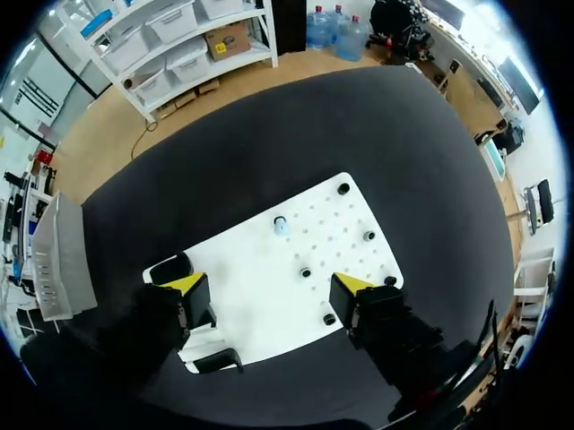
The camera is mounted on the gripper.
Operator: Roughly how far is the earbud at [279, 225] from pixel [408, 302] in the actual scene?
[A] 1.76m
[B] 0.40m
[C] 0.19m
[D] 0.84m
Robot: [C] 0.19m
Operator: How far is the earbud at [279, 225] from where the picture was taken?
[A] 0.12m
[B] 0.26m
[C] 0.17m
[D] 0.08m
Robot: [C] 0.17m
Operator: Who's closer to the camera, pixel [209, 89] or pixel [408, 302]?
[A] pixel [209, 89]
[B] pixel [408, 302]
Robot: [B] pixel [408, 302]
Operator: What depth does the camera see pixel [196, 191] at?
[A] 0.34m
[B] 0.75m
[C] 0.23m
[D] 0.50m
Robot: [C] 0.23m
